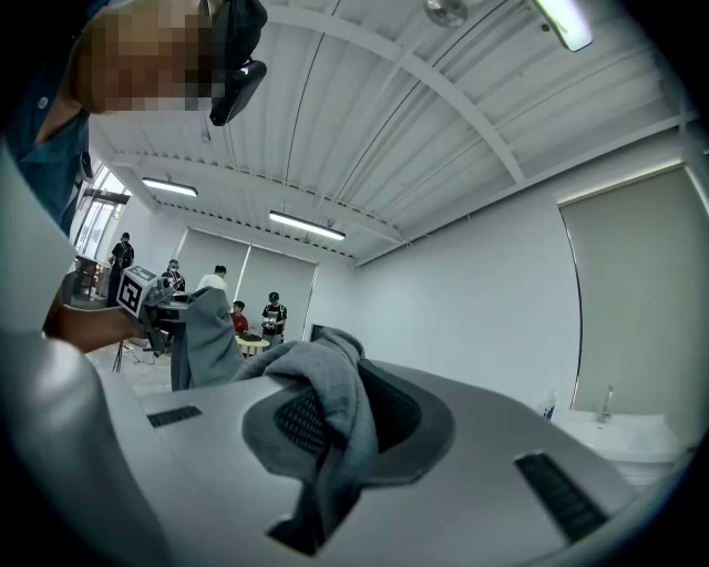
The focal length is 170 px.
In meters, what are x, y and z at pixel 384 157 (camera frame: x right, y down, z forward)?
(0.285, -1.228, 1.446)

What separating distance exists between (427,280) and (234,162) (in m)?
3.027

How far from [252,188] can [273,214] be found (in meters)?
0.451

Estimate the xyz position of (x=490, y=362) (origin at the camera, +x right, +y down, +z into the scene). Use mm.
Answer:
(1244, 769, 1219)

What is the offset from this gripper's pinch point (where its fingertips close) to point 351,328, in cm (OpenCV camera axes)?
(-10.9, 112.6, 389.4)

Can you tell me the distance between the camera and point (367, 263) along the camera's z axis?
4026 millimetres

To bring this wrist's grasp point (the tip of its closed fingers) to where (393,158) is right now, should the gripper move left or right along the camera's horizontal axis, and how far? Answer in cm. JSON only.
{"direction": "right", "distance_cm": 38.2}

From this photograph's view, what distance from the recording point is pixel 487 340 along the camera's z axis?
1302 mm

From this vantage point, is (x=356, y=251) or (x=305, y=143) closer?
(x=305, y=143)

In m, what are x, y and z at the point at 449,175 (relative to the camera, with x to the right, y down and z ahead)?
(0.979, -1.107, 1.466)

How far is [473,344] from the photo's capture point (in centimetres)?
142.7

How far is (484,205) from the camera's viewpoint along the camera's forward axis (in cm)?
146.5

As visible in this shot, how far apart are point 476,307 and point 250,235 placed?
172.86 inches

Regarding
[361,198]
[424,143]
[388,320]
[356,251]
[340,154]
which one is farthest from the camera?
[356,251]

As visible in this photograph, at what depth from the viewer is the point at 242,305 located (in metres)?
2.854

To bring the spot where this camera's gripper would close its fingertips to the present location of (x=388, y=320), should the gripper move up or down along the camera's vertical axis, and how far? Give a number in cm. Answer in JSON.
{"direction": "down", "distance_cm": 64.7}

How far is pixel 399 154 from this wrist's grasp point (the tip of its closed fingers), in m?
1.860

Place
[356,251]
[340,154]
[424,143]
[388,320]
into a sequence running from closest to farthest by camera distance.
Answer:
[424,143] → [340,154] → [388,320] → [356,251]

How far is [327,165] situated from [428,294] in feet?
6.650

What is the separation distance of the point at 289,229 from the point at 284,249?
2.033 ft

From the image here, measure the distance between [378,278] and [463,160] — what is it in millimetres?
2534

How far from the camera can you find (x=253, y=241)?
3505mm

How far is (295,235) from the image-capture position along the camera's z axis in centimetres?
358.7

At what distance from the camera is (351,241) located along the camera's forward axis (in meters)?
3.503

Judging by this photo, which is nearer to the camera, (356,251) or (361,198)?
(361,198)

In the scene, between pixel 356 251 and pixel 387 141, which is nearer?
pixel 387 141

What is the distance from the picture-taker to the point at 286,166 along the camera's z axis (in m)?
1.693
